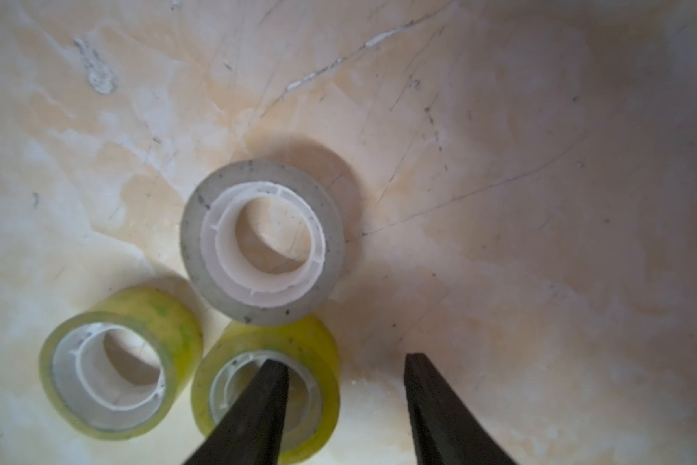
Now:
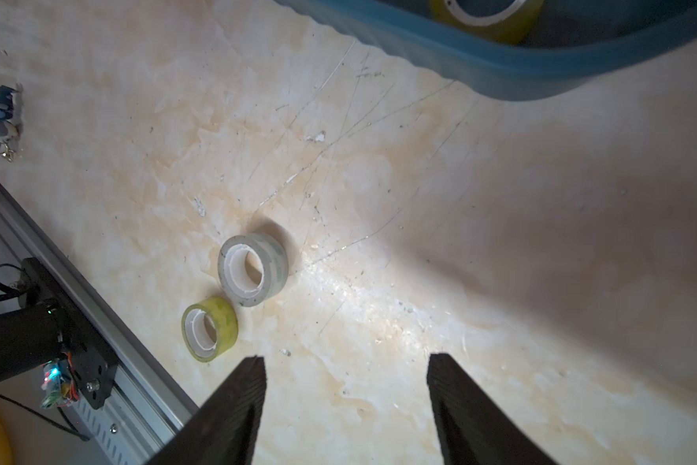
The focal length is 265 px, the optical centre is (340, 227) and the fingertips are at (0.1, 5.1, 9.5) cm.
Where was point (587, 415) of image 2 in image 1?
out of view
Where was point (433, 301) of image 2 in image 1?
[600, 280]
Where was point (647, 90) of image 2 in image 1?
out of view
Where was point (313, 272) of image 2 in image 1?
[401, 237]
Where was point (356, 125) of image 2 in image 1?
out of view
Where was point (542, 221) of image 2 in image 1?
out of view
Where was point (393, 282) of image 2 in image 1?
[547, 254]
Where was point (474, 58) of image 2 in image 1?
out of view
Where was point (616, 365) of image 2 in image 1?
out of view
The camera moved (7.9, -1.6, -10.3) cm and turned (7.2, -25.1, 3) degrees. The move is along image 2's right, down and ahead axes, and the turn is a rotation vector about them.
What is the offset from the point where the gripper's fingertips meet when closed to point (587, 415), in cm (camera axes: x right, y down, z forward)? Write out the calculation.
Same point in image 1: out of view, so can't triangulate
Estimated depth ≈ 12.5 cm
Right of the camera ≈ 11.7 cm
Down from the camera ≈ 8.3 cm
From the fingertips = (right, down, depth) − fingertips = (11.7, 8.3, 12.5) − (0.1, 5.1, 9.5) = (11.6, 3.2, 3.0) cm
Is that point where the fingertips would close? no
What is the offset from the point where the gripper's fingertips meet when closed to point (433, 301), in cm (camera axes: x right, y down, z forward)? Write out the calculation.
Same point in image 1: (600, 280)
Lens distortion: small
Without the rotation = (600, 280) rotated by (-7.2, 25.1, -3) degrees = (1100, 361)
Shift in x = 1100 − 433 = 667 px
Pixels from centre = 1100 − 340 = 760 px
Depth = (focal length × move right − pixels from centre × move ahead) / shift = (265 × 7.9 − 760 × (-10.3)) / 667 = (2093.5 − (-7828)) / 667 = 9921.5 / 667 = 14.9 cm
Right of the camera ≈ 5.2 cm
Down from the camera ≈ 3.9 cm
From the fingertips = (right, down, depth) − fingertips = (5.2, 3.9, 14.9) − (0.1, 5.1, 9.5) = (5.1, -1.2, 5.4) cm
Is that point where the fingertips would close? no
